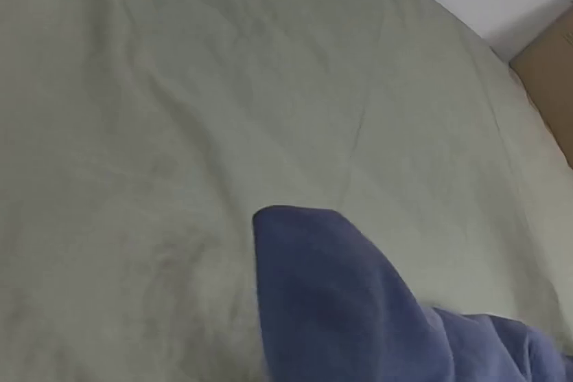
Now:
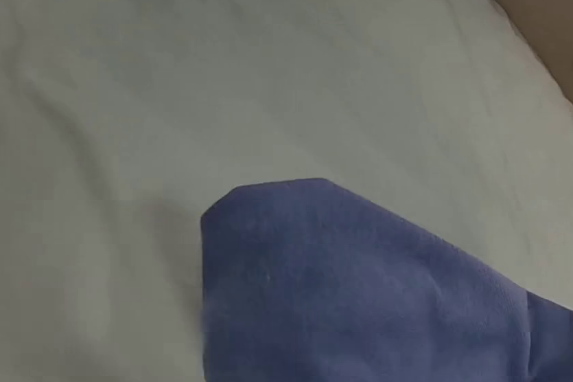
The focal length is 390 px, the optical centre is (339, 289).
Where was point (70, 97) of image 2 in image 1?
[185, 92]
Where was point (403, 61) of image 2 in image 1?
[445, 119]
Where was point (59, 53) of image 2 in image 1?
[171, 50]
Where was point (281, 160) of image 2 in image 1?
[361, 188]
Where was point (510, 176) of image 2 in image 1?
[527, 231]
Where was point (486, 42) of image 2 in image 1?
[507, 109]
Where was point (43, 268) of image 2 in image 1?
[166, 238]
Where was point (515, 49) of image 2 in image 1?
[529, 117]
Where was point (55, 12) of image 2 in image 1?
[163, 11]
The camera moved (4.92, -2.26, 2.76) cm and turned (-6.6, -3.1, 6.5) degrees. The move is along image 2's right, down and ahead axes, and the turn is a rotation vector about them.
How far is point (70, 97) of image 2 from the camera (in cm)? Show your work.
Same point in image 1: (185, 92)
Lens distortion: too large to triangulate
Depth ≈ 15.4 cm
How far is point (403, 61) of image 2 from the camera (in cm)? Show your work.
Same point in image 1: (445, 119)
Lens distortion: too large to triangulate
Depth ≈ 32.9 cm
